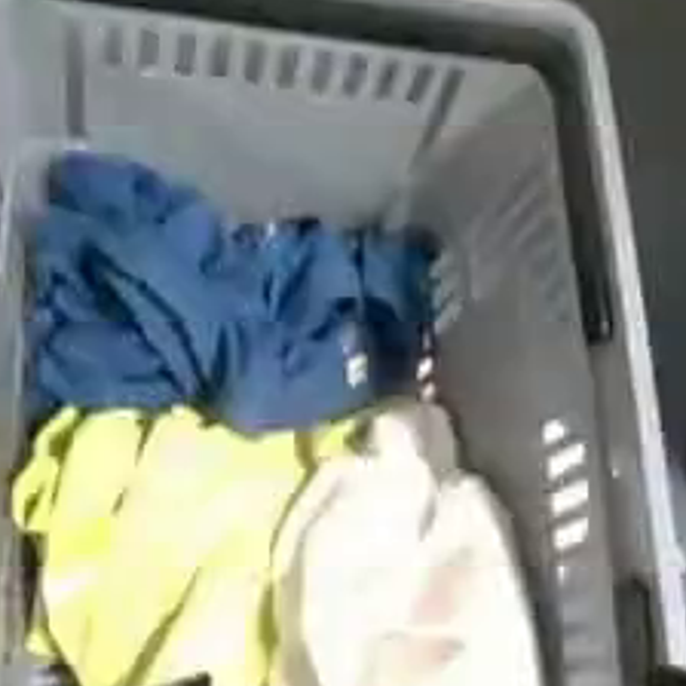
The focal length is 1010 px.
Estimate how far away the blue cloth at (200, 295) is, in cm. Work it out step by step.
Actual size ≈ 22.9 cm
Opposite edges: (30, 273), (434, 325)
Size in the image = √((434 − 30)² + (325 − 273)²) = 407 px
Depth = focal length × actual size ÷ size in the image = 1010 × 22.9 ÷ 407 = 56.8 cm
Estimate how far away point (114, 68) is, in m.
0.492
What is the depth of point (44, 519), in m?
0.511
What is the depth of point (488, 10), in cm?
46.6
